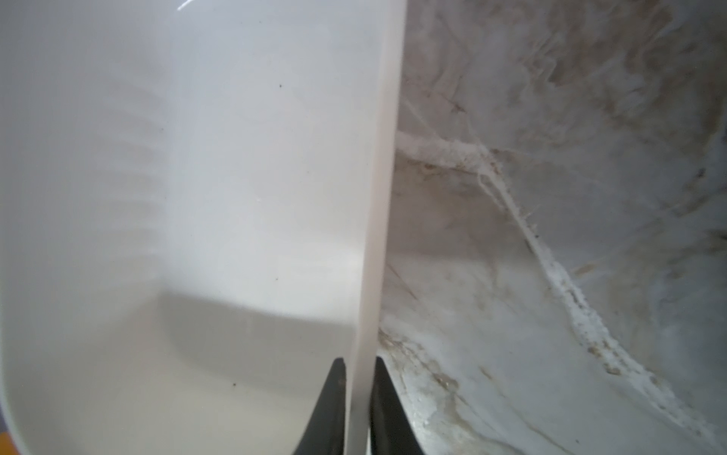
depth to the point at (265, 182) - 14 centimetres.
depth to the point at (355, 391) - 7 centimetres.
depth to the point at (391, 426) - 6 centimetres.
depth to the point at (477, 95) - 12 centimetres.
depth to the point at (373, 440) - 7 centimetres.
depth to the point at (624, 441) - 12 centimetres.
